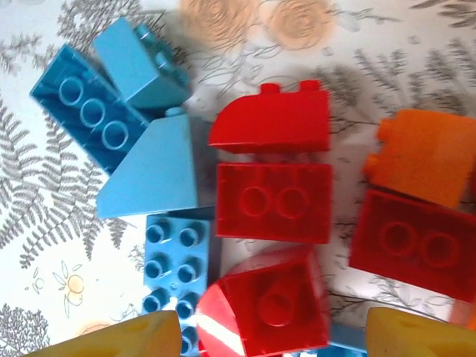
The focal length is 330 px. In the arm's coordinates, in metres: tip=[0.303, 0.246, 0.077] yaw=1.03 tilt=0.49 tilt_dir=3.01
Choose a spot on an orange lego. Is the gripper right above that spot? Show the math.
Orange lego: pixel (425, 162)
Spot straight below the gripper: (286, 300)
Gap right in the image ≈ 0.050 m
Gap up in the image ≈ 0.049 m
Image right, in the arm's axes = (cos(yaw), sin(yaw)) = (cos(1.03), sin(1.03)) = (0.515, 0.857)
Image up, in the arm's axes = (-sin(yaw), cos(yaw)) = (-0.857, 0.515)
Move = gap right · image right + gap up · image up = 0.050 · (0.515, 0.857) + 0.049 · (-0.857, 0.515) = (-0.016, 0.068) m
Target = tip + move = (0.303, 0.246) + (-0.016, 0.068) = (0.287, 0.314) m
Distance to move = √((-0.016)² + 0.068²) = 0.070 m
Lined up (within 0.02 m)? 0.070 ≥ 0.02, so no
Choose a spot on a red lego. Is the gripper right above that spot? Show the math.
Red lego: pixel (430, 246)
Spot straight below the gripper: (286, 300)
Gap right in the image ≈ 0.053 m
Gap up in the image ≈ 0.017 m
Image right, in the arm's axes = (cos(yaw), sin(yaw)) = (cos(1.03), sin(1.03)) = (0.515, 0.857)
Image up, in the arm's axes = (-sin(yaw), cos(yaw)) = (-0.857, 0.515)
Move = gap right · image right + gap up · image up = 0.053 · (0.515, 0.857) + 0.017 · (-0.857, 0.515) = (0.013, 0.054) m
Target = tip + move = (0.303, 0.246) + (0.013, 0.054) = (0.316, 0.300) m
Distance to move = √(0.013² + 0.054²) = 0.056 m
Lined up (within 0.02 m)? 0.056 ≥ 0.02, so no
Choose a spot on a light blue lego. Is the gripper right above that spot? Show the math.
Light blue lego: pixel (136, 58)
Spot straight below the gripper: (286, 300)
Gap right in the image ≈ -0.063 m
Gap up in the image ≈ 0.097 m
Image right, in the arm's axes = (cos(yaw), sin(yaw)) = (cos(1.03), sin(1.03)) = (0.515, 0.857)
Image up, in the arm's axes = (-sin(yaw), cos(yaw)) = (-0.857, 0.515)
Move = gap right · image right + gap up · image up = -0.063 · (0.515, 0.857) + 0.097 · (-0.857, 0.515) = (-0.116, -0.004) m
Target = tip + move = (0.303, 0.246) + (-0.116, -0.004) = (0.187, 0.242) m
Distance to move = √((-0.116)² + (-0.004)²) = 0.116 m
Lined up (within 0.02 m)? 0.116 ≥ 0.02, so no
